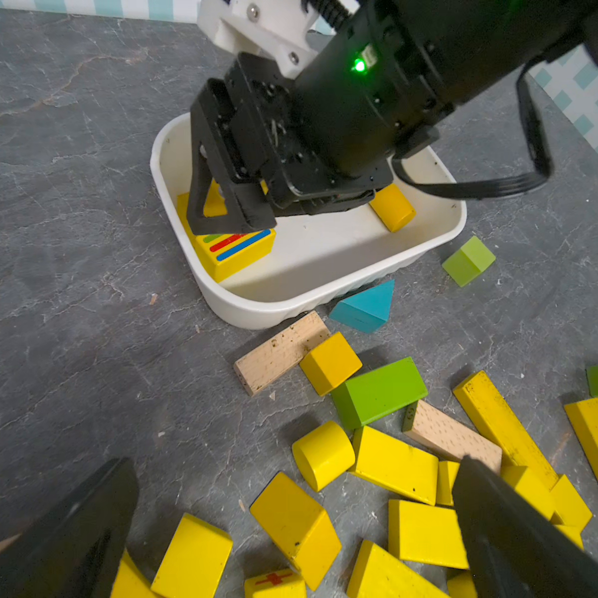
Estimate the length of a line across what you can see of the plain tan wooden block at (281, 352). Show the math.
Actual span ≈ 7.5 cm
Edges: (241, 380), (324, 324)
Span in the image = √((324 − 241)² + (380 − 324)²) = 100 px
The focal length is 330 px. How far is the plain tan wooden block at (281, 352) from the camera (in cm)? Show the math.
Distance from the camera = focal length × actual span ÷ span in the image = 330 × 7.5 ÷ 100 = 24.8 cm
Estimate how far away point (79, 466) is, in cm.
19.4
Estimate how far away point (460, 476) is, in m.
0.094
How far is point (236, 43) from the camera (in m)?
0.191
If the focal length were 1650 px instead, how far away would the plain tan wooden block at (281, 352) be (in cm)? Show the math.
Distance from the camera = focal length × actual span ÷ span in the image = 1650 × 7.5 ÷ 100 = 123.8 cm
